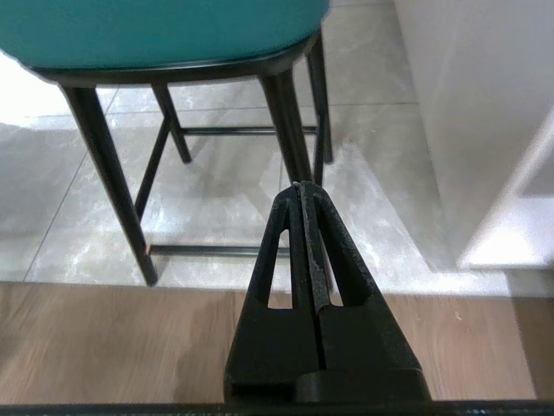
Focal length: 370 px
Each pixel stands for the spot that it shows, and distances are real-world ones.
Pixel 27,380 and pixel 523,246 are 39.4 inches apart.
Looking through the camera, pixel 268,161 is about 40.5 inches away.
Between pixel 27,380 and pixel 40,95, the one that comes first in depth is pixel 27,380.
